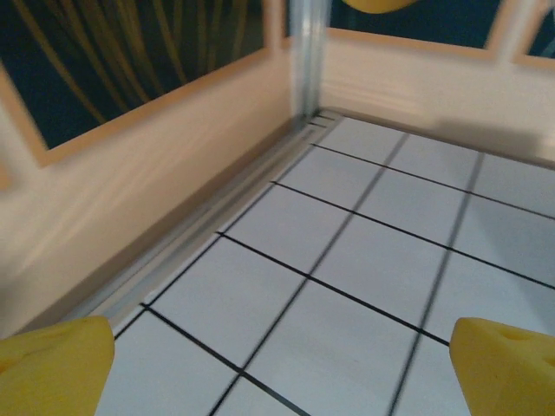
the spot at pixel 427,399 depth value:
229 mm.
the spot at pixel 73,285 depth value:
329 mm.
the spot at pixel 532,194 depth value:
384 mm.
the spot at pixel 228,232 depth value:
351 mm.
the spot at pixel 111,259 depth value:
358 mm.
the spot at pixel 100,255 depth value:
346 mm.
